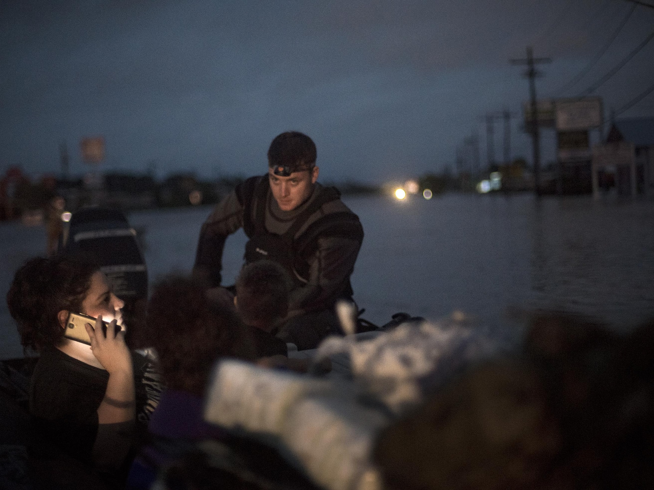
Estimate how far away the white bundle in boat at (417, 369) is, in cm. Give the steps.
Edge pixels: (316, 360), (476, 329)
True size ≈ 31.8 cm
Size in the image = sqrt((476 - 316)^2 + (360 - 329)^2) = 163 px
Focal length ≈ 700 px
Depth = focal length * true size / size in the image = 700 * 31.8 / 163 = 136.6 cm
